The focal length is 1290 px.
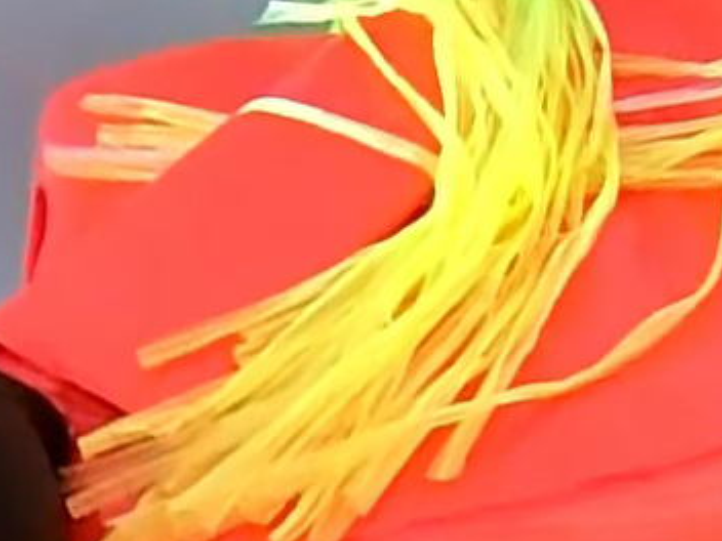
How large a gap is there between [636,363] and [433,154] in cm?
14.5

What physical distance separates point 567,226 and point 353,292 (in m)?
0.109

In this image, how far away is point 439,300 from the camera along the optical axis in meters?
0.534

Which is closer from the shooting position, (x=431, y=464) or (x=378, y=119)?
(x=431, y=464)

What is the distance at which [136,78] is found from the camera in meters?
0.704

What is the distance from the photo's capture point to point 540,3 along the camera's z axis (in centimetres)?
66.0

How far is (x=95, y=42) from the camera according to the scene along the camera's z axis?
1067 millimetres

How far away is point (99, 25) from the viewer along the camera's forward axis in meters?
1.053

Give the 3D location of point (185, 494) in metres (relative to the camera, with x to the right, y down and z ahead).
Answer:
(-0.062, 0.079, 0.474)

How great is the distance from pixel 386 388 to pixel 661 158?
7.92 inches

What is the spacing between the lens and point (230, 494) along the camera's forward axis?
0.473 meters

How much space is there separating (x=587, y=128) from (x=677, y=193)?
0.184 feet

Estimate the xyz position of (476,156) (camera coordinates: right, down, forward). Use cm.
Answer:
(5.4, -5.3, 59.7)

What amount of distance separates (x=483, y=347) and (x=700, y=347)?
9.3 cm

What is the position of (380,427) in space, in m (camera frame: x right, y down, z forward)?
(0.008, 0.058, 0.492)

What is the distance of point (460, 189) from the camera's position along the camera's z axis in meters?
0.576

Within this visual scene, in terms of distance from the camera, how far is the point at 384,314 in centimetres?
52.2

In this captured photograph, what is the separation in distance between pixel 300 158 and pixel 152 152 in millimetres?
76

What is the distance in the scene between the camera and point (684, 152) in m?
0.618
